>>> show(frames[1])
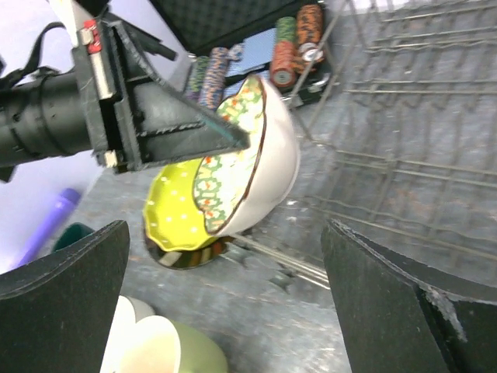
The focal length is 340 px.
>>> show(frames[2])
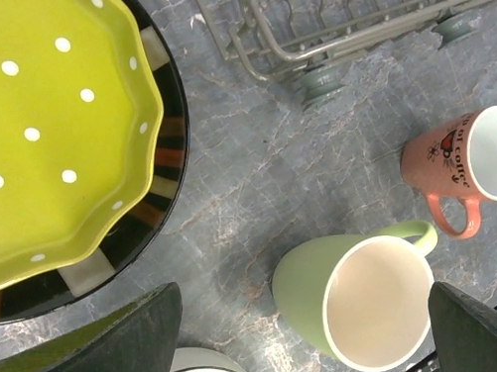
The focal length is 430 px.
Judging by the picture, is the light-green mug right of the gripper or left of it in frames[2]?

right

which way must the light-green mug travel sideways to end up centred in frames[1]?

right

